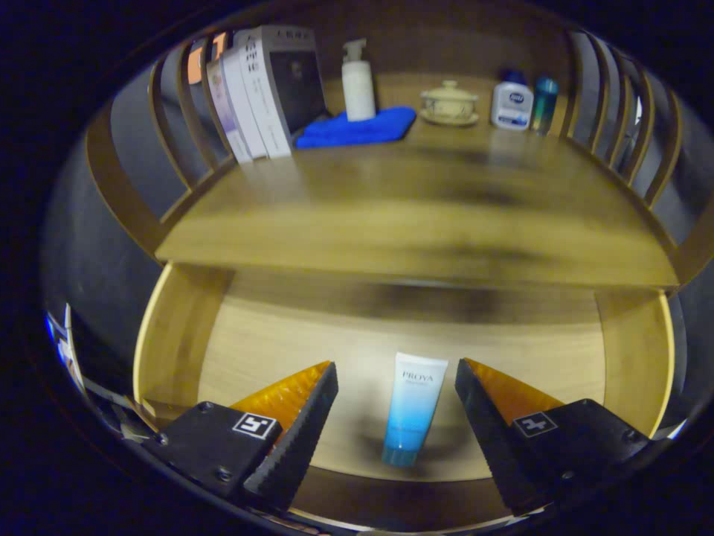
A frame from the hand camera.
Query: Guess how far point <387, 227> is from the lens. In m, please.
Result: 0.147
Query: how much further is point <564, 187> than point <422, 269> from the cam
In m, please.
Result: 0.021
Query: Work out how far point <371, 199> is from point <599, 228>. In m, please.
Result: 0.187
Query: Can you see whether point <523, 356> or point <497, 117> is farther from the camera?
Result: point <497, 117>
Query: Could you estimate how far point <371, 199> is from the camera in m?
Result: 0.169
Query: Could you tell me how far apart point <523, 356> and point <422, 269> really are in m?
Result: 0.166
